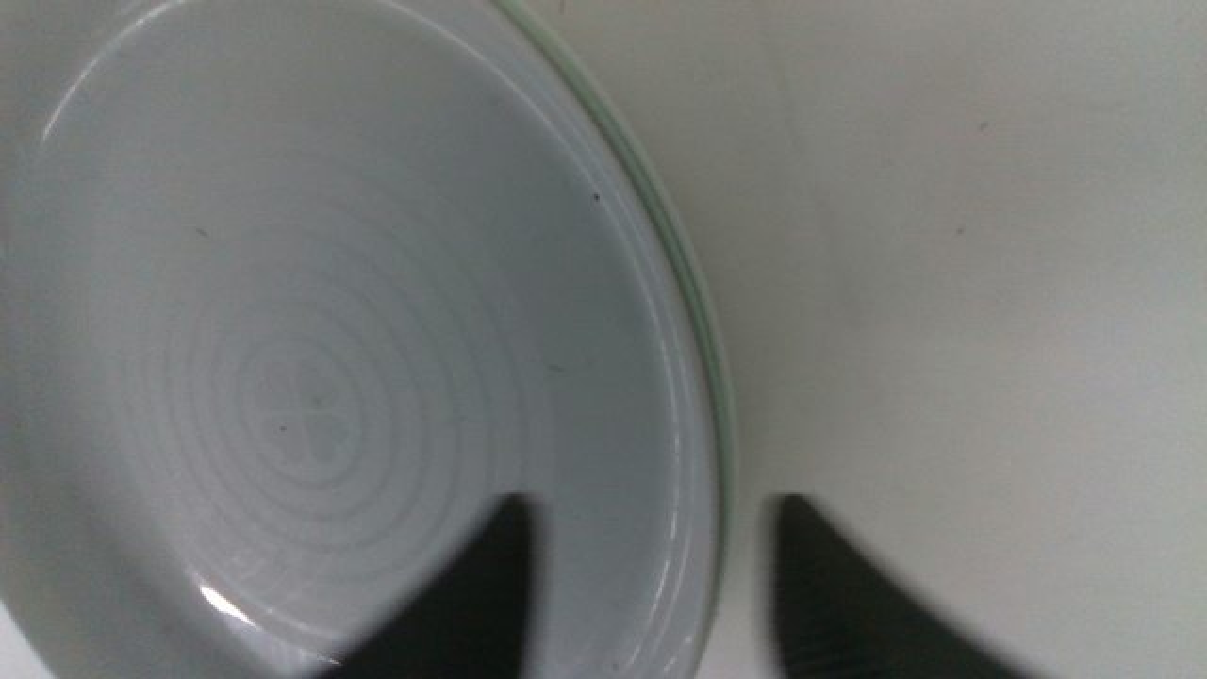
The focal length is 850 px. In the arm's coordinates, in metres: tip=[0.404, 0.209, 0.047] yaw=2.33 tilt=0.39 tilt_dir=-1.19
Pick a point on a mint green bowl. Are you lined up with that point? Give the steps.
Mint green bowl: at (702, 359)
Going straight down, the gripper lands at: (711, 481)
Gap right in the picture ≈ -0.002 m
Gap up in the picture ≈ 0.023 m
Picture right, in the arm's axes = (cos(yaw), sin(yaw)) = (cos(2.33), sin(2.33)) = (-0.688, 0.725)
Picture up, in the arm's axes = (-sin(yaw), cos(yaw)) = (-0.725, -0.688)
Move = gap right · picture right + gap up · picture up = -0.002 · (-0.688, 0.725) + 0.023 · (-0.725, -0.688) = (-0.015, -0.017) m
New position = tip + move = (0.404, 0.209) + (-0.015, -0.017) = (0.389, 0.192) m
Distance to move = √((-0.015)² + (-0.017)²) = 0.023 m
Lined up (within 0.02 m)? 0.023 ≥ 0.02, so no
